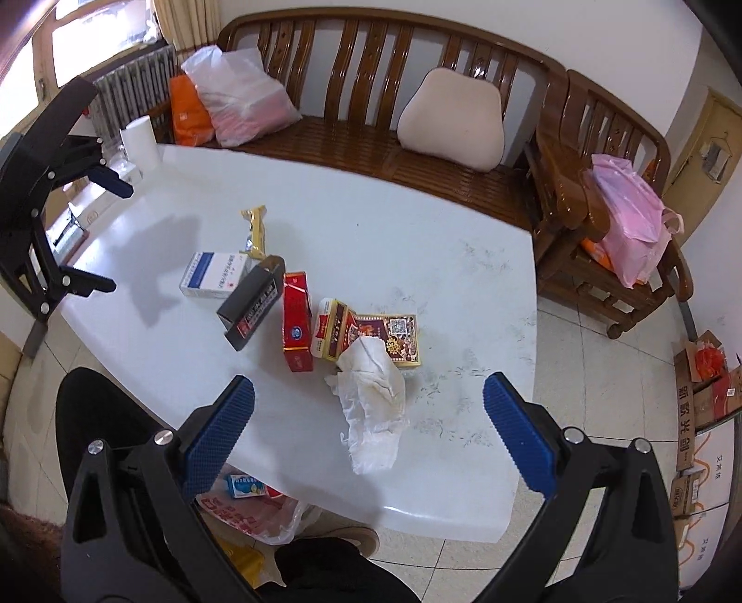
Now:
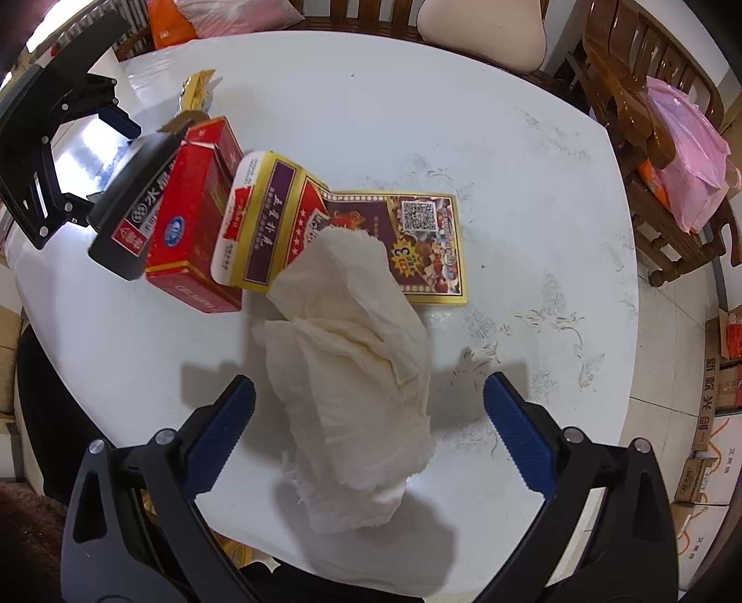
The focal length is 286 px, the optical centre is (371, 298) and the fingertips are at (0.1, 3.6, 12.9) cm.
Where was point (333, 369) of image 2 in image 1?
[367, 391]
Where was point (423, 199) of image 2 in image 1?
[400, 318]
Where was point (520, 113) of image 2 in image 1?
[462, 244]
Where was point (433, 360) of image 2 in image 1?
[406, 392]
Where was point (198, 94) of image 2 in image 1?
[261, 230]
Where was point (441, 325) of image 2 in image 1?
[409, 376]
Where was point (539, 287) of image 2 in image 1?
[462, 356]
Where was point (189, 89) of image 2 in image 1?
[255, 226]
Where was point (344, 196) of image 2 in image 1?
[363, 317]
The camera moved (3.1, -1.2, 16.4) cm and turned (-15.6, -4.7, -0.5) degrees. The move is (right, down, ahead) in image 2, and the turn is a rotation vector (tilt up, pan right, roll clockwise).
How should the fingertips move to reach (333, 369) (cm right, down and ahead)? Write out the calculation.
Match in image 1: (367, 391)
Lens distortion: too large to triangulate
Depth ≈ 9.8 cm
Right of the camera = (x − centre x) × depth ÷ focal length = (333 − 371) × 9.8 ÷ 286 = -1.3 cm
Down from the camera = (y − centre y) × depth ÷ focal length = (369 − 298) × 9.8 ÷ 286 = 2.4 cm
From the fingertips = (right, down, depth) − fingertips = (-1.3, 2.4, 9.8) − (0.1, 3.6, 12.9) = (-1.4, -1.2, -3.1) cm
Between the fingers? no
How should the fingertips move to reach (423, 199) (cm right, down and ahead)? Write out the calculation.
Match in image 1: (400, 318)
Lens distortion: too large to triangulate
Depth ≈ 13.7 cm
Right of the camera ≈ 2.6 cm
Down from the camera ≈ -5.0 cm
From the fingertips = (right, down, depth) − fingertips = (2.6, -5.0, 13.7) − (0.1, 3.6, 12.9) = (2.5, -8.6, 0.8) cm
Between the fingers? no
